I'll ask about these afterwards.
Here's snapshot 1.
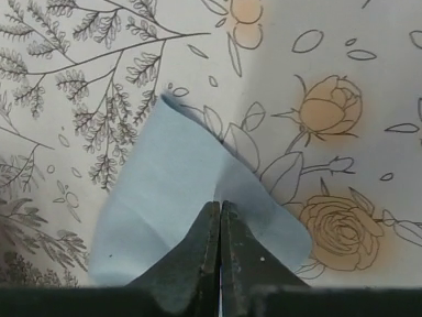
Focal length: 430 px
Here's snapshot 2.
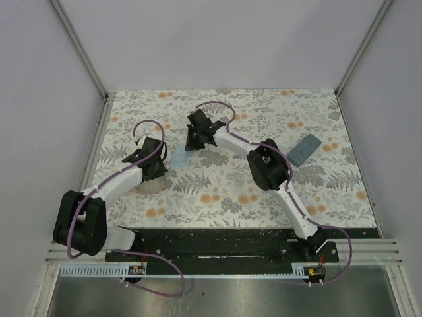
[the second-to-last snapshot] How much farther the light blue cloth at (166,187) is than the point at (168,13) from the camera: 2.5 cm.
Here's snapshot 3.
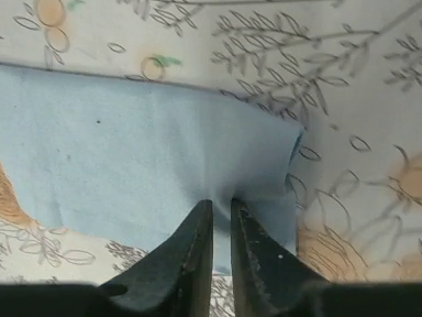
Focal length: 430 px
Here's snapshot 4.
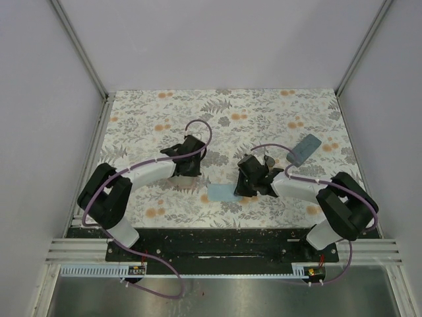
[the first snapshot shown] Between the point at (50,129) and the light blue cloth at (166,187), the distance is 6.7 cm.
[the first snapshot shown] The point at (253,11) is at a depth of 12.5 cm.
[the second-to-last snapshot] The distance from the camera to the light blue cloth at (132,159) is 16.2 cm.
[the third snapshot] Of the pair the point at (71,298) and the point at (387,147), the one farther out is the point at (387,147).
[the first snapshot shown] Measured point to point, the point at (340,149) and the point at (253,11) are 4.7 cm apart.
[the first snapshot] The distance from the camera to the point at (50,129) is 19.5 cm.
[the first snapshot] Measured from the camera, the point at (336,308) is 3.2 cm away.
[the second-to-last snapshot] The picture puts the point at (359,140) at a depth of 12.3 cm.
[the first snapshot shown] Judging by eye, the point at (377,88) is 11.3 cm from the camera.
